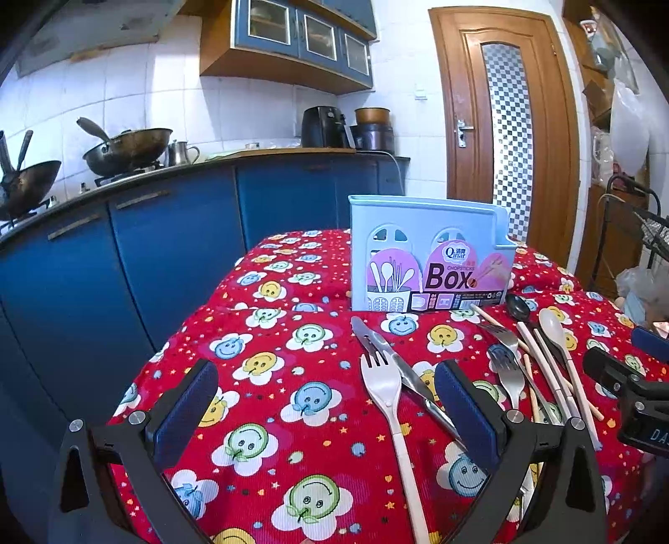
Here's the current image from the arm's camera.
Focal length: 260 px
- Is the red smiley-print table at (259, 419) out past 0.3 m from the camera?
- no
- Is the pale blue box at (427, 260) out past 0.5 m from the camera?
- no
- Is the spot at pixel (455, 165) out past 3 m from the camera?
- no
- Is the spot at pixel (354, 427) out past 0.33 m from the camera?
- no
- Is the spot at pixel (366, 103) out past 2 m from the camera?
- no
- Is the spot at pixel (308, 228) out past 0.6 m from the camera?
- yes
